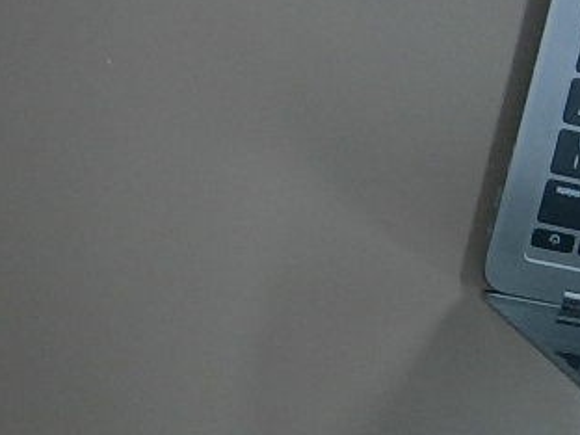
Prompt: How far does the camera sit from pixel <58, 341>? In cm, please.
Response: approx. 29.4 centimetres

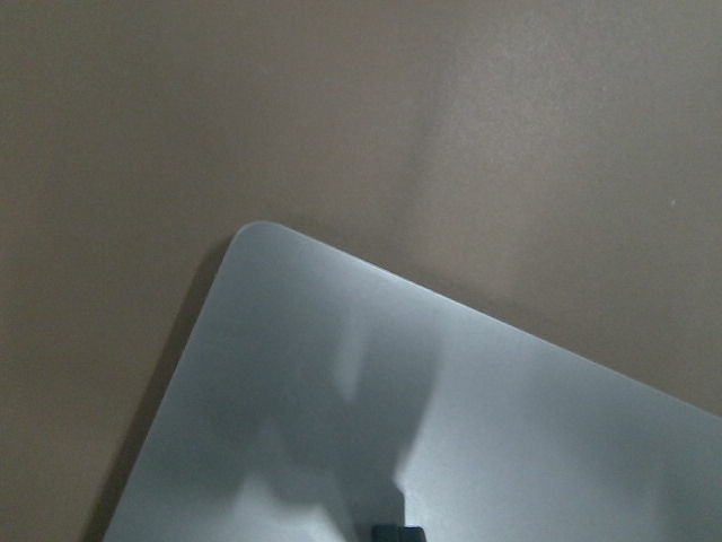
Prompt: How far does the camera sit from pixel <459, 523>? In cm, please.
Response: approx. 17.6 centimetres

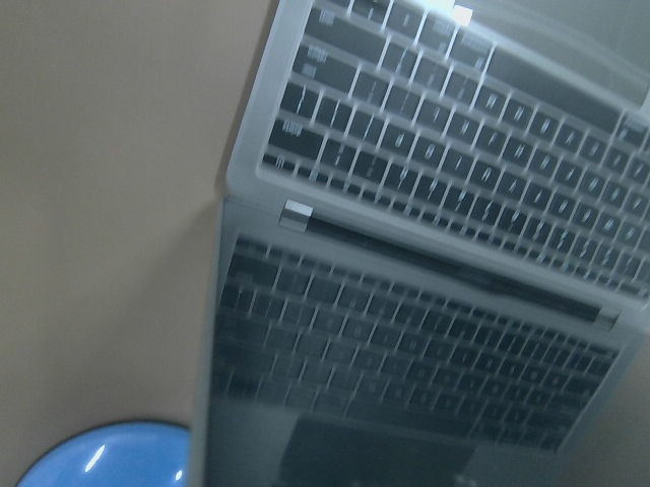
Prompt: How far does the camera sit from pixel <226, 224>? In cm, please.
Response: approx. 26.5 centimetres

